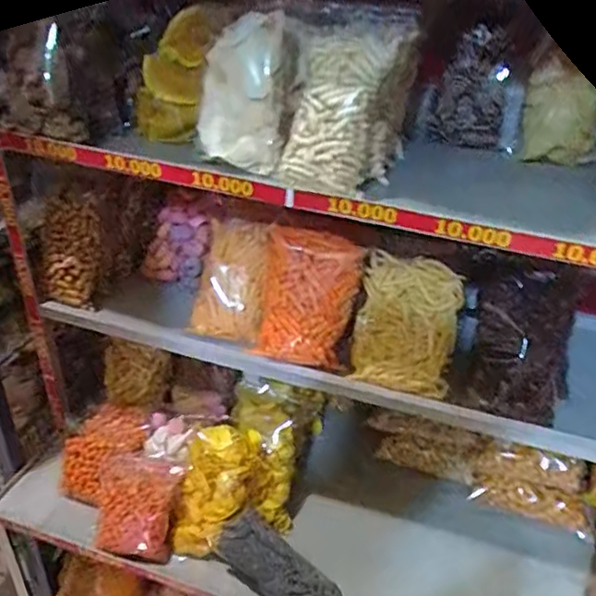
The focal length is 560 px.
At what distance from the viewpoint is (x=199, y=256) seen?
1041 millimetres

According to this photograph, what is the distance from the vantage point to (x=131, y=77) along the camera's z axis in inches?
29.87

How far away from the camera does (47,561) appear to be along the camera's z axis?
1.230m

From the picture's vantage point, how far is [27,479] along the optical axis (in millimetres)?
1038

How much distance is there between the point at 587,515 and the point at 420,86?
819 millimetres

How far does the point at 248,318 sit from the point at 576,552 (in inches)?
29.54

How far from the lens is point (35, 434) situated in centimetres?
111.6

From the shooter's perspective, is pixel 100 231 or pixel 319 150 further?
pixel 100 231

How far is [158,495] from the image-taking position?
93.6 cm

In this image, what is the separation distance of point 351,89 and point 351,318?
0.365 metres

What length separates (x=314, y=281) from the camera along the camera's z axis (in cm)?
84.4

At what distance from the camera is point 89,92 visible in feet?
2.170

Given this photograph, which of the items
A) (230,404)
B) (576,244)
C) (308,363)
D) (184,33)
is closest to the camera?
(576,244)

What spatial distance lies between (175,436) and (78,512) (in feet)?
0.677

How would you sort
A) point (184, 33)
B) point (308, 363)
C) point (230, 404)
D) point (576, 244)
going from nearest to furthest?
1. point (576, 244)
2. point (184, 33)
3. point (308, 363)
4. point (230, 404)

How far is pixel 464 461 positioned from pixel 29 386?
0.898 meters

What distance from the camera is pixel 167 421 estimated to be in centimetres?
106.1

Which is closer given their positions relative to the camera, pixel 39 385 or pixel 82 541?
pixel 82 541

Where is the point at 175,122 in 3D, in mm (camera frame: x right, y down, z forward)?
(-177, -255, 807)

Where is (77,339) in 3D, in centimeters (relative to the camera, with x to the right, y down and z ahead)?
(-49.0, 9.3, 124.0)

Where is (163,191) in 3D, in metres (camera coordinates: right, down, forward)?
(-0.225, -0.179, 0.935)

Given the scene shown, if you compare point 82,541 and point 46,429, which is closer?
point 82,541

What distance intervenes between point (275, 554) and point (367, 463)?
31.8 cm
